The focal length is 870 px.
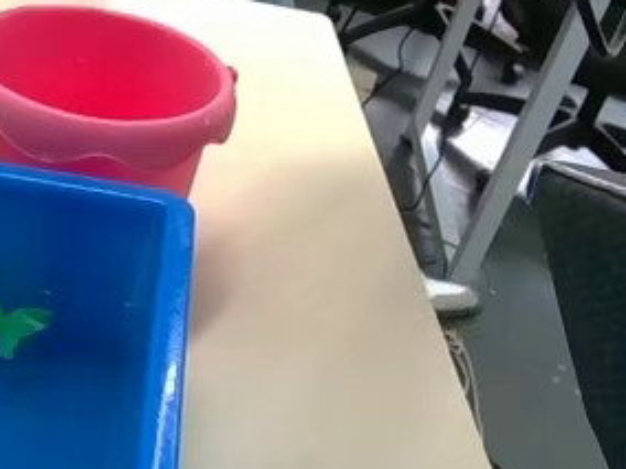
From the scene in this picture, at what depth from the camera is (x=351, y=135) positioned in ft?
1.61

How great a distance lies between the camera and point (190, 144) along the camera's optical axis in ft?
1.05

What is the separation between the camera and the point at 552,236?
0.324ft

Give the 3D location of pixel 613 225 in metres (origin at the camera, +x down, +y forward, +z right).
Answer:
(-0.001, 0.086, 0.028)

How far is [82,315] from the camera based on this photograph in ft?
1.00

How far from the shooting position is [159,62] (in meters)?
0.38

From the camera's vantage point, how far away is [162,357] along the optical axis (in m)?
0.23

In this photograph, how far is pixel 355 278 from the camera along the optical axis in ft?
1.38

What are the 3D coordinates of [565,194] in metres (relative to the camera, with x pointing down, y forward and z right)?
(-0.004, 0.096, 0.026)

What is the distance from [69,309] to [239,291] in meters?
0.10

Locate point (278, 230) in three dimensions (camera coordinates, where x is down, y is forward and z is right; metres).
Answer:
(-0.002, 0.432, -0.018)

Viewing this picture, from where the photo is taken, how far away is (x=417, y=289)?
0.42 metres

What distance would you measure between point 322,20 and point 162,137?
1.148 ft

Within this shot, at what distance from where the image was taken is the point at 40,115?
0.30 metres

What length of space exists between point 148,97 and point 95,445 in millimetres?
165
